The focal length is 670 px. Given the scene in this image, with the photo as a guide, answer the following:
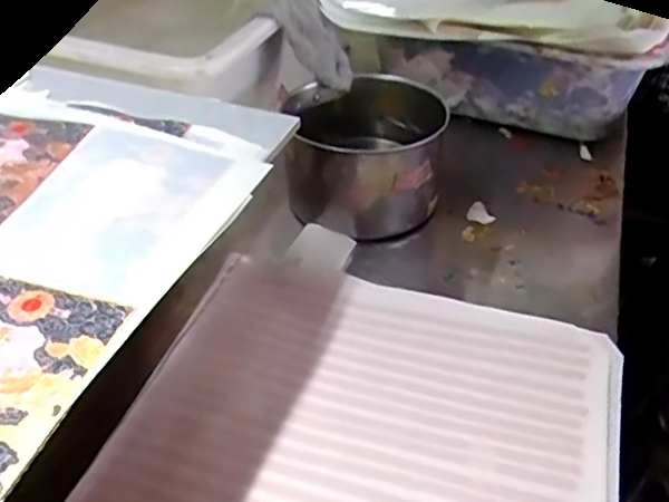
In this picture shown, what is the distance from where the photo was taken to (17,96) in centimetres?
49.0

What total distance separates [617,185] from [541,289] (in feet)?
0.677

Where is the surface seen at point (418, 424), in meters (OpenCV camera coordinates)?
(0.052, 0.107, 0.414)

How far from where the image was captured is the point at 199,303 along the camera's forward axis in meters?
0.501

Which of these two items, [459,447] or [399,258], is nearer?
[459,447]

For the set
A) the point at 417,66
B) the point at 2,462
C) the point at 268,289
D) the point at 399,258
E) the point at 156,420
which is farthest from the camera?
the point at 417,66

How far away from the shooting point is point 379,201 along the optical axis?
55.6cm

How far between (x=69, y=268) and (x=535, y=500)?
28.0cm

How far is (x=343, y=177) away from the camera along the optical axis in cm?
54.9

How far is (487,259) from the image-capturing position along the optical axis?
0.552 metres

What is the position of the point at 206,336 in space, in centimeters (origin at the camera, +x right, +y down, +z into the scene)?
(-8.8, 5.9, 46.4)

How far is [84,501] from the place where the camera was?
0.366 m

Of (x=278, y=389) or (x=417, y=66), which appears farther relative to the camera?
(x=417, y=66)

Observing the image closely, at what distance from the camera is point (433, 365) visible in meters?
0.454

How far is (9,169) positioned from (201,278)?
17.0 centimetres

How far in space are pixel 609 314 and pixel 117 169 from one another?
357 mm

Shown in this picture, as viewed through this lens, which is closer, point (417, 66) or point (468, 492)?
point (468, 492)

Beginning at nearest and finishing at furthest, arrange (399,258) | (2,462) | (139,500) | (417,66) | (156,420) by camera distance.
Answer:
(2,462), (139,500), (156,420), (399,258), (417,66)

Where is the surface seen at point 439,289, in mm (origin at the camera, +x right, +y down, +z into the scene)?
(81, 30, 519)

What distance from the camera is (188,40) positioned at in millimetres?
898

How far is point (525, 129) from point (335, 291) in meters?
0.370

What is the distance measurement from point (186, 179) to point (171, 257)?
0.237 ft

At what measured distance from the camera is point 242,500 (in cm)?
37.3
